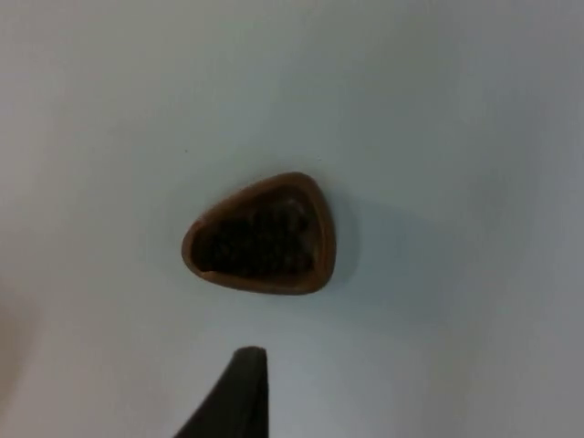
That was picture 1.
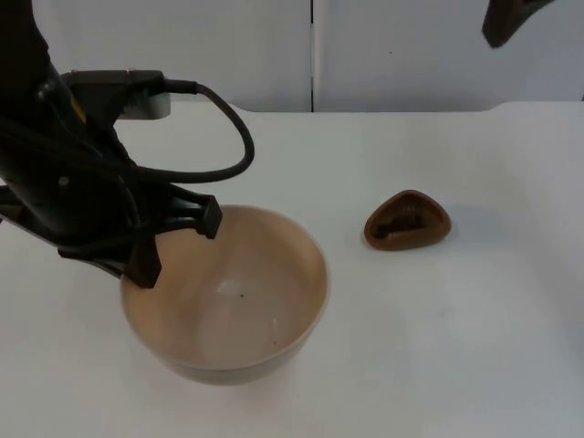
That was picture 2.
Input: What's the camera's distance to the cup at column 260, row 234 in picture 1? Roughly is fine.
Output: 35 cm
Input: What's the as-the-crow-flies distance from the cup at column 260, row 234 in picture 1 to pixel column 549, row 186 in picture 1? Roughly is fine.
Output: 19 cm
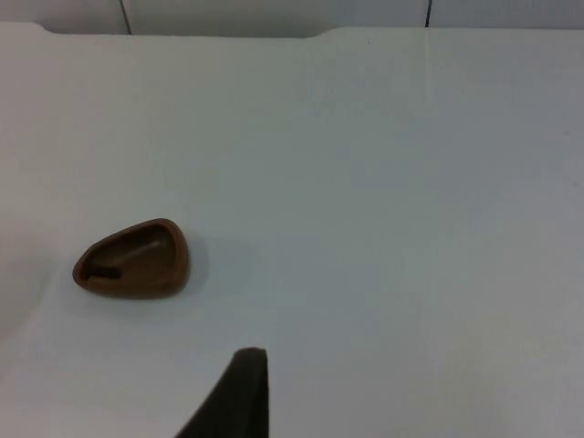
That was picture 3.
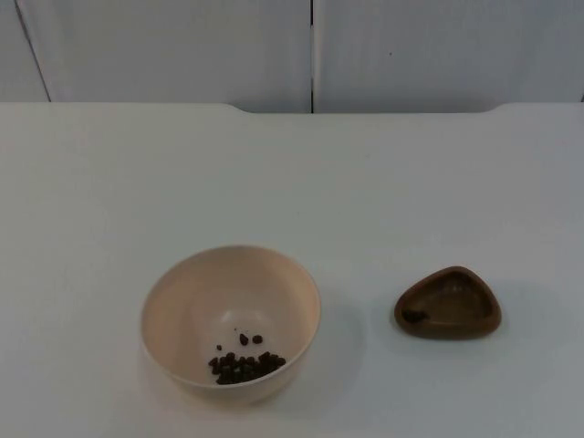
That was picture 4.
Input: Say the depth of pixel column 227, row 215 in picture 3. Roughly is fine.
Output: 52 cm
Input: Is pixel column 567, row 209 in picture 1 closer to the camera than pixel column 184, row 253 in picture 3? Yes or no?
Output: yes
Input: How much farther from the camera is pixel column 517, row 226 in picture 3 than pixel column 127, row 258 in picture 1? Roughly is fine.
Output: 14 cm
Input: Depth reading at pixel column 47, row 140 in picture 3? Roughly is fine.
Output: 61 cm
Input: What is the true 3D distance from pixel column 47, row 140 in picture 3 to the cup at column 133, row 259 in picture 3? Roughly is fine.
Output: 22 cm
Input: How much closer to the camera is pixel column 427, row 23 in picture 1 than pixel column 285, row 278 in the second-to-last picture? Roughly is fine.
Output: 10 cm
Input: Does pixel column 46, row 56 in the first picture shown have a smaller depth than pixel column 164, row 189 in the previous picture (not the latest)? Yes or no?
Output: yes
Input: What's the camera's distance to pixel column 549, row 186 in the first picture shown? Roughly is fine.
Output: 36 cm
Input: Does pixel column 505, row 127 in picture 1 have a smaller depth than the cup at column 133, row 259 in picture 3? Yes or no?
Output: yes
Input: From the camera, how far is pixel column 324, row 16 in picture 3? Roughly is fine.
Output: 72 cm
